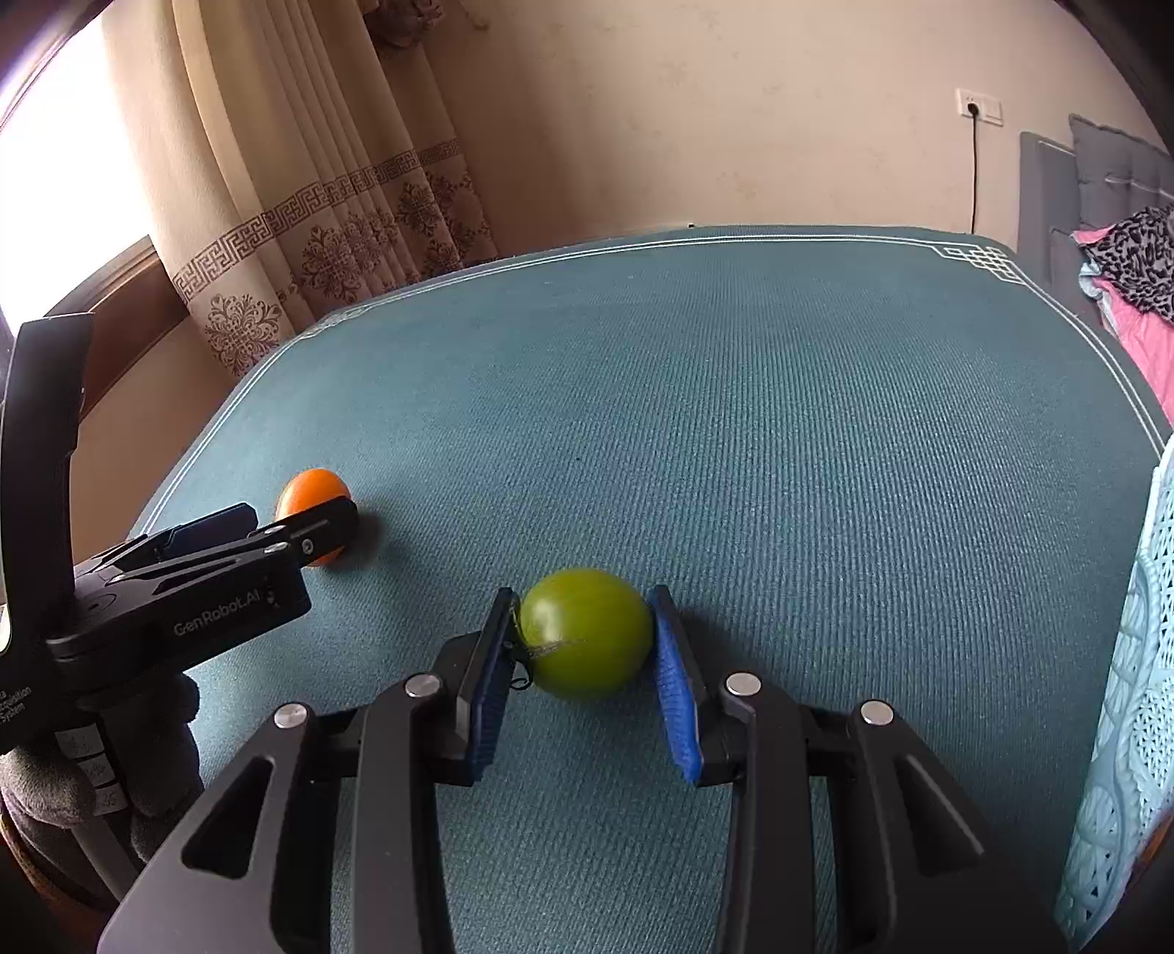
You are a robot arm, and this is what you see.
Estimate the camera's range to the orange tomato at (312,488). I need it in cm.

16.7 centimetres

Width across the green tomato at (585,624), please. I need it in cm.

3.1 centimetres

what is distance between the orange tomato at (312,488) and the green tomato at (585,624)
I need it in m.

0.137 metres

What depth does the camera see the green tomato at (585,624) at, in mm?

98 millimetres

